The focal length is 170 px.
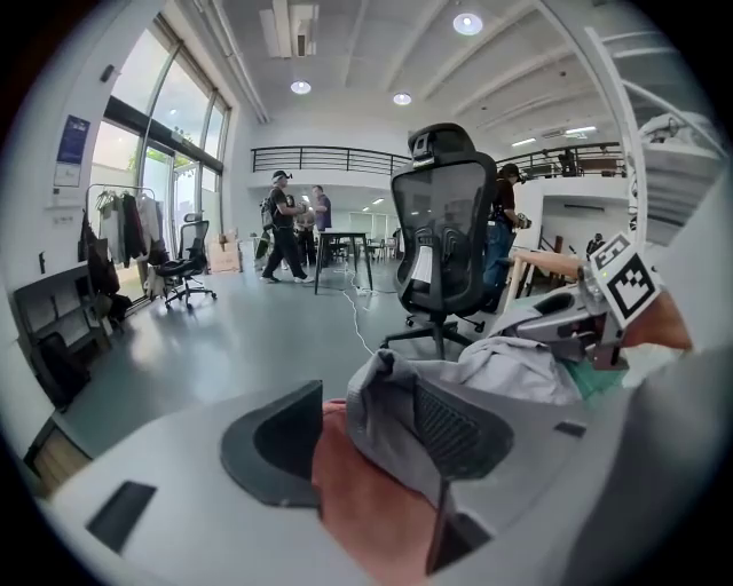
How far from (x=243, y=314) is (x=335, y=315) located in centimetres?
92.5

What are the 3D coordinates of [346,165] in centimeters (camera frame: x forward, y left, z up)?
(468.8, 69.8, 406.4)

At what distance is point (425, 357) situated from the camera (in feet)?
3.292

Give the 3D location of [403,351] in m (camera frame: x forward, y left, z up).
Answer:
(1.055, -0.225, -0.375)

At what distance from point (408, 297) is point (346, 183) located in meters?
5.443

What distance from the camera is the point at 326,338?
1.176m

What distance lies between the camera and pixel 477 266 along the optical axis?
2.120ft

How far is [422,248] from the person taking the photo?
74.3 cm

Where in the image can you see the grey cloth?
[515, 365]

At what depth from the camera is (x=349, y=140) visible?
4389 mm

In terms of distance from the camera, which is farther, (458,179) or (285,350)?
(285,350)

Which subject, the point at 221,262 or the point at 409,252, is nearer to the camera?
the point at 409,252

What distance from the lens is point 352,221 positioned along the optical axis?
6.852 m

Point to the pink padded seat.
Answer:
(367,503)

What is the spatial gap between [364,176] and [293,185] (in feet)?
7.463

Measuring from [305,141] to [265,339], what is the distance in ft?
19.651

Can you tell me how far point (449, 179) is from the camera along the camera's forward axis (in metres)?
0.564

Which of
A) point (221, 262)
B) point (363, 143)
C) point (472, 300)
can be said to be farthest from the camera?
point (363, 143)

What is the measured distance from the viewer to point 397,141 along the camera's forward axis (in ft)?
15.409
